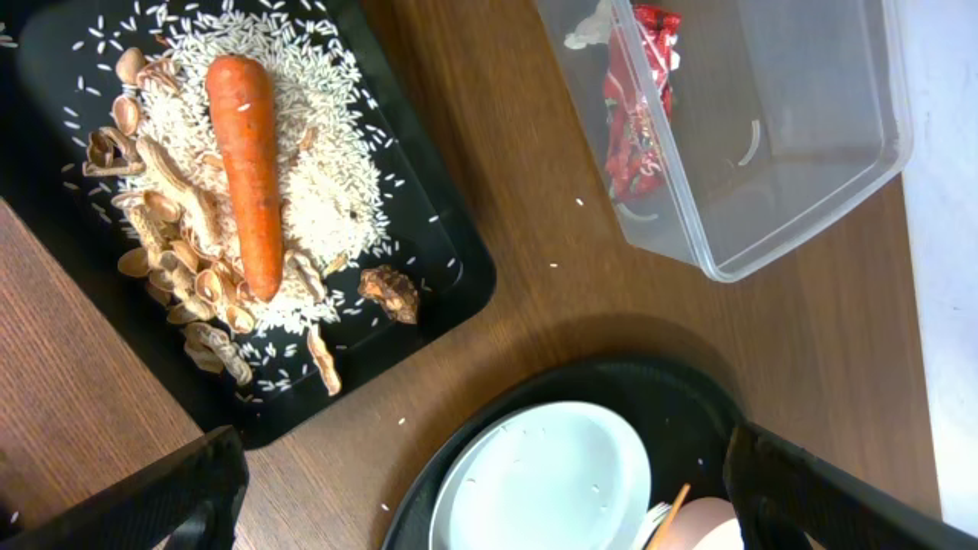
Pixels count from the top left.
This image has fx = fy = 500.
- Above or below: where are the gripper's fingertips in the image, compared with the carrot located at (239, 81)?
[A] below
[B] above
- A
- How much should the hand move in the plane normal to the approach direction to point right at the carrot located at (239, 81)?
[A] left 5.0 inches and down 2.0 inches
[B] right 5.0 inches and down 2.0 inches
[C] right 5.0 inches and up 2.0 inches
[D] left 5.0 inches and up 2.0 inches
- D
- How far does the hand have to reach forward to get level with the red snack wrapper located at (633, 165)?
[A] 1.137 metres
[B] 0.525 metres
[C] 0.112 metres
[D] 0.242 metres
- D
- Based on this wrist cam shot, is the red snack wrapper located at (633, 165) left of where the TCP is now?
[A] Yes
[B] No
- B
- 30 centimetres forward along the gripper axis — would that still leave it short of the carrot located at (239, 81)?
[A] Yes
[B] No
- B
